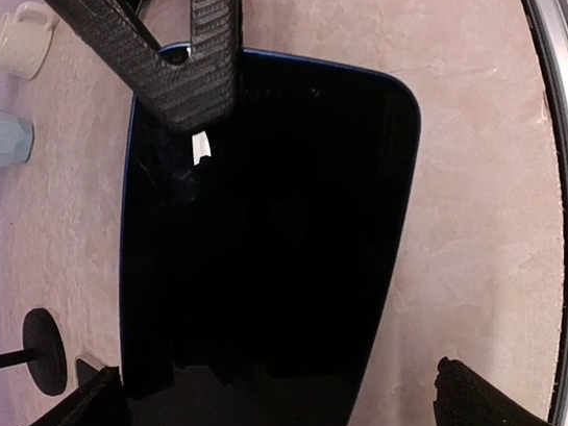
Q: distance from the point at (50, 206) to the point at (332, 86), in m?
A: 0.416 m.
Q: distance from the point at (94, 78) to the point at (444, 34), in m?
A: 0.347 m.
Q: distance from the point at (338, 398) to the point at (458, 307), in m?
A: 0.084 m.
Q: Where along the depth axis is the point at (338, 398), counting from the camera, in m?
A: 0.108 m.
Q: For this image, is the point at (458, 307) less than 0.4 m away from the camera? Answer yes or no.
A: Yes.
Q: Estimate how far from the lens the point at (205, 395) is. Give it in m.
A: 0.099 m.
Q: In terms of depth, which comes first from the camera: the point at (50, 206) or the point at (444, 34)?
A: The point at (444, 34).
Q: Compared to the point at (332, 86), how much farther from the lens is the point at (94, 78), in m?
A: 0.267 m.
